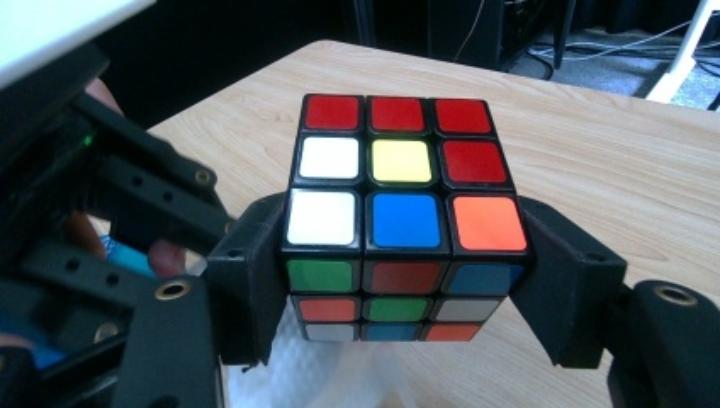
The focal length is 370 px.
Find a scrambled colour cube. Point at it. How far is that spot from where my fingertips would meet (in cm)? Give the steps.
Where the fingertips would meet: at (388, 232), depth ≈ 11.2 cm
Scrambled colour cube: at (403, 221), depth ≈ 7.6 cm
Ahead = object depth − fingertip depth = 7.6 − 11.2 = -3.6 cm
Right of the fingertips ≈ 0.0 cm
Down from the fingertips ≈ -0.5 cm
Straight-line distance = √(ahead² + right² + down²) = √((-3.6)² + 0.0² + (-0.5)²) = 3.6 cm
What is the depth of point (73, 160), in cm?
10.4
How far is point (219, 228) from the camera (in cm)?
12.6
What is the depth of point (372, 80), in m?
0.455
